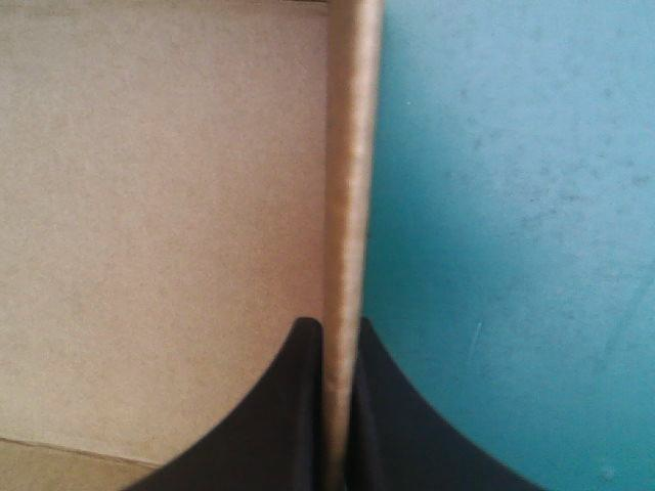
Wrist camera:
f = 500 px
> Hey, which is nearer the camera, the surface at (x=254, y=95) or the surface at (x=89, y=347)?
surface at (x=254, y=95)
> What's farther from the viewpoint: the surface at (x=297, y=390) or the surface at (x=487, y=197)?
surface at (x=487, y=197)
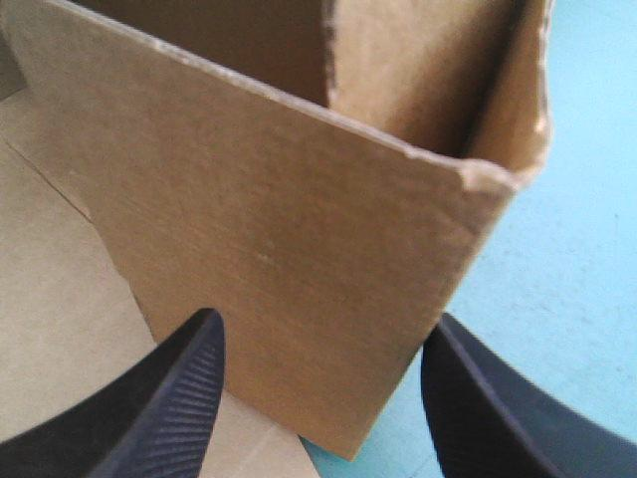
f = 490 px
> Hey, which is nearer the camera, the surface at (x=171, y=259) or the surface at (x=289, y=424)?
surface at (x=171, y=259)
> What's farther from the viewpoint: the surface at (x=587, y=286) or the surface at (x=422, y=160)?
surface at (x=587, y=286)
